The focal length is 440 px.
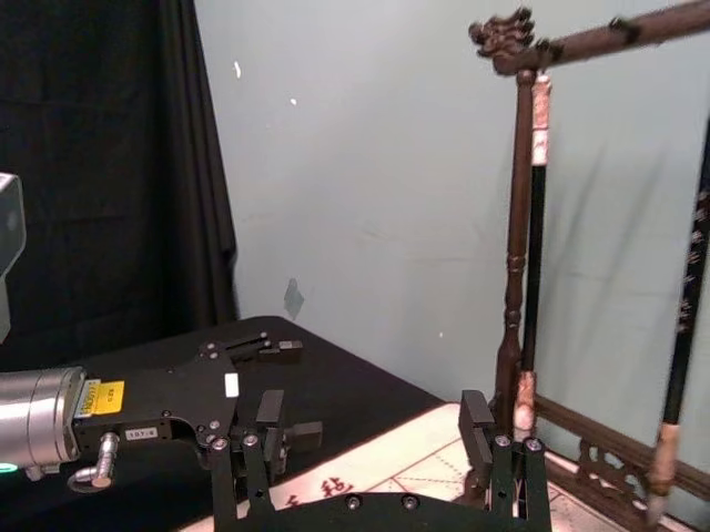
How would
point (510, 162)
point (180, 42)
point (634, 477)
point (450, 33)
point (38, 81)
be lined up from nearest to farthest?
1. point (634, 477)
2. point (510, 162)
3. point (450, 33)
4. point (38, 81)
5. point (180, 42)

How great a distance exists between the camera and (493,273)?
437 mm

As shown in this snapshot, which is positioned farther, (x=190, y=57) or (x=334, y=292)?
(x=190, y=57)

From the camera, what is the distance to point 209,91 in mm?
872

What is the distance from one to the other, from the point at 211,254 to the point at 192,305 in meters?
0.110

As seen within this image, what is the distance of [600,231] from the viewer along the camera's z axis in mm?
349

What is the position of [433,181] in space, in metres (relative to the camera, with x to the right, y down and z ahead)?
(0.089, -0.094, 0.481)

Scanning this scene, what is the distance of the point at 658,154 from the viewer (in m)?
0.310

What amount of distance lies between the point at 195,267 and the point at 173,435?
625mm

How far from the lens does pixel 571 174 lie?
36.1 cm

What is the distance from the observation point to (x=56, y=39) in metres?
0.726

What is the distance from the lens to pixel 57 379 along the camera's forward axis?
0.262m

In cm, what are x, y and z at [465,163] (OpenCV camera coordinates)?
(11.5, -10.5, 44.4)

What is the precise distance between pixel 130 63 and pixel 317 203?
0.479 metres

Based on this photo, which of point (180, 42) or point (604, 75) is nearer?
point (604, 75)

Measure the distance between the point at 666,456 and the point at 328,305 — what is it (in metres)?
0.498

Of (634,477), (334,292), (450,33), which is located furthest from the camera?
(334,292)

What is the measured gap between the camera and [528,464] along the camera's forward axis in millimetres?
127

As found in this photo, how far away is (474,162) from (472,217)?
0.182 feet

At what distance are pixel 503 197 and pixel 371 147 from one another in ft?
0.652

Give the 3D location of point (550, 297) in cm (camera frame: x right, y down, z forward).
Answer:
(17.9, 2.8, 39.2)

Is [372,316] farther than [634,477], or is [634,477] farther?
[372,316]

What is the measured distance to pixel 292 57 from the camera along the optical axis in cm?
65.4
